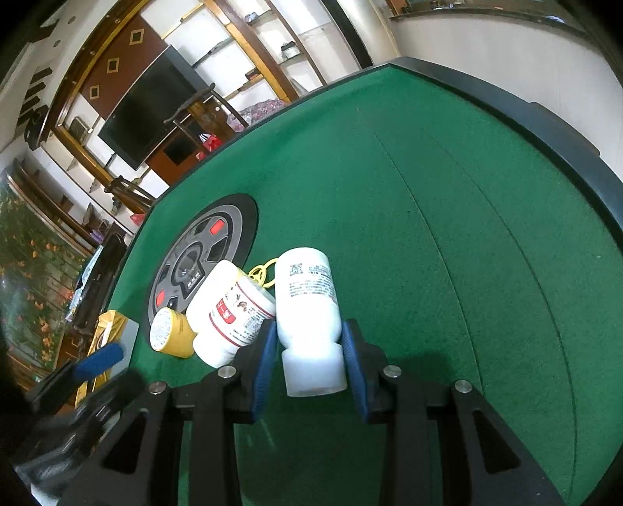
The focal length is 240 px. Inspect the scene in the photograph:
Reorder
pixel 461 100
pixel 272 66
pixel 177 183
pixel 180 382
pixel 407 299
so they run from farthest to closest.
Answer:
pixel 272 66
pixel 177 183
pixel 461 100
pixel 180 382
pixel 407 299

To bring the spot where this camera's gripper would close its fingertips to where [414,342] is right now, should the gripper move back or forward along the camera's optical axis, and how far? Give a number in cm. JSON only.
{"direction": "back", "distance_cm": 2.0}

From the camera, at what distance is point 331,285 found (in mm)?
125

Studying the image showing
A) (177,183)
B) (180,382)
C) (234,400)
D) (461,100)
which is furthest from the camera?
(177,183)

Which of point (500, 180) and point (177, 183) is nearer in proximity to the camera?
point (500, 180)

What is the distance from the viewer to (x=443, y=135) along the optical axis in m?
0.181

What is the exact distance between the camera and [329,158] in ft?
0.815

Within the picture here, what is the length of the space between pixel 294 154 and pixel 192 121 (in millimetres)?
2144

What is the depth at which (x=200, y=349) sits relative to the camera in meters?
0.139

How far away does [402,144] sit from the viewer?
20.1 centimetres

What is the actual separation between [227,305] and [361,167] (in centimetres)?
16.9

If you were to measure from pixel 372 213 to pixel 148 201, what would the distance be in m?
1.569

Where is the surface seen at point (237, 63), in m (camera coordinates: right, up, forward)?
(-0.620, 1.669, 1.428)

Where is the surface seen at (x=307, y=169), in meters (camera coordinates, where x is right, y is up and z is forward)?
(-0.005, 0.105, 0.260)

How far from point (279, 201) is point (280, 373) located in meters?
0.173

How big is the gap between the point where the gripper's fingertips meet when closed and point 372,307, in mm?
35

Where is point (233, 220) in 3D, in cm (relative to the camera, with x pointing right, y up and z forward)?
(-9.3, 5.0, 27.5)

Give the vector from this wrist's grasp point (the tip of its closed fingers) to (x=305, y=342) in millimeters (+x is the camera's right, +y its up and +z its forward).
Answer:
(-4, 1, -27)

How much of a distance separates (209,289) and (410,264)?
0.471ft

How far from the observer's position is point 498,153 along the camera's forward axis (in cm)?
13.8

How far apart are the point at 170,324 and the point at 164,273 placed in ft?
0.569

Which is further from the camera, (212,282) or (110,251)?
(110,251)

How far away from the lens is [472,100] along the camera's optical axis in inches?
7.26

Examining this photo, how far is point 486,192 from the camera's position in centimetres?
12.9

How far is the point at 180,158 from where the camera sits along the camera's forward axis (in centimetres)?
204.1

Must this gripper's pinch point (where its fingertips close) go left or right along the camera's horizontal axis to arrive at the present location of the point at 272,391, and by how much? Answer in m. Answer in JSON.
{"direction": "left", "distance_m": 0.025}

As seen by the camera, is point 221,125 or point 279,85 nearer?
point 221,125
